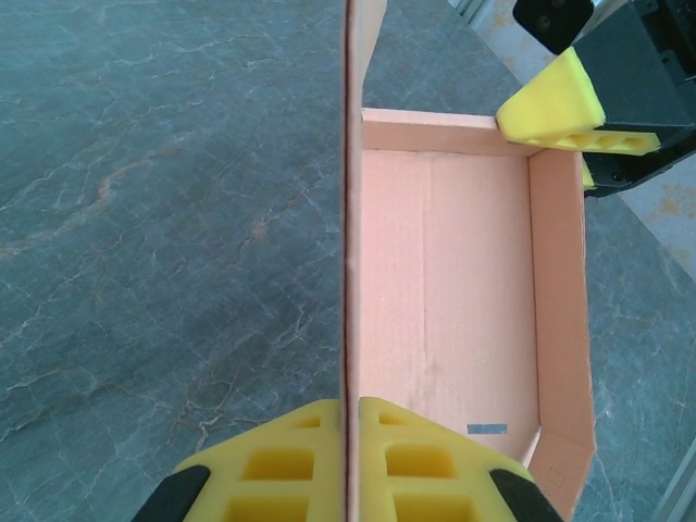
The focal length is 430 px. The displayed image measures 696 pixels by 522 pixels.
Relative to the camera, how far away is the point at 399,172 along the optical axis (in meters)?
0.211

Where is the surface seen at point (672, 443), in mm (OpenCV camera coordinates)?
(318, 175, 409)

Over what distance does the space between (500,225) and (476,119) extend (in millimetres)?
57

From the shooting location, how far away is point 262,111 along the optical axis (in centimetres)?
41.5

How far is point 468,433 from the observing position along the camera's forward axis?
210mm

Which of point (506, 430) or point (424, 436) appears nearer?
point (424, 436)

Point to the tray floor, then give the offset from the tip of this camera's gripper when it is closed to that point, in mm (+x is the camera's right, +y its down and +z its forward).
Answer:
(458, 294), offset (56, -19, 119)

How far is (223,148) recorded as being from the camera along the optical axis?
1.219ft

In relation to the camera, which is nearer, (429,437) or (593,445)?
(429,437)

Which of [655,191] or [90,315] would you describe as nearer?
[90,315]

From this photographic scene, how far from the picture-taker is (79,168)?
1.008 ft

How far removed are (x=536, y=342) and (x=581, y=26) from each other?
0.171 meters

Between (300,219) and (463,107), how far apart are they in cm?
34.2

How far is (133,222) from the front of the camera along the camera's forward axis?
303 millimetres

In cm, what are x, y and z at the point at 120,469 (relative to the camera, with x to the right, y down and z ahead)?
(-12.0, 11.2, 22.8)

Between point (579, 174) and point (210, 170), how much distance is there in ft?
0.891

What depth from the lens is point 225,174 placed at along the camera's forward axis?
0.357 meters

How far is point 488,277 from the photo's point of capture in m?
0.216
